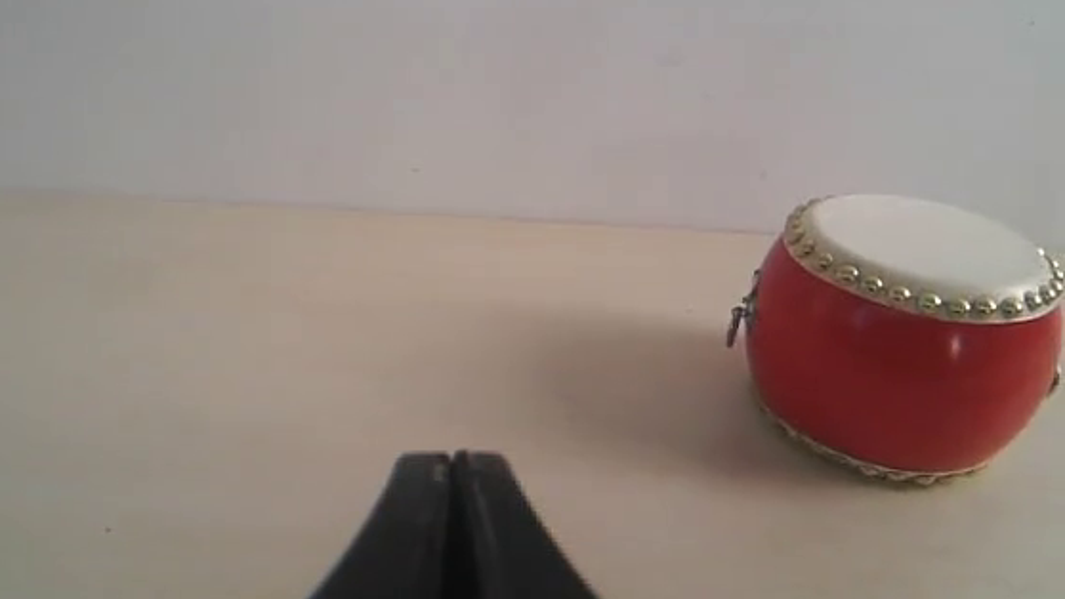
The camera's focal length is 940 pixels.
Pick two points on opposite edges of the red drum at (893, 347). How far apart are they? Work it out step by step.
True size ≈ 14.2 cm
Opposite edges: (839, 460), (961, 210)
Size in the image = √((961 - 839)² + (460 - 210)²) = 278 px
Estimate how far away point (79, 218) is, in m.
0.677
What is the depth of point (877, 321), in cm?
41.6
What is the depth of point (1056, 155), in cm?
68.5
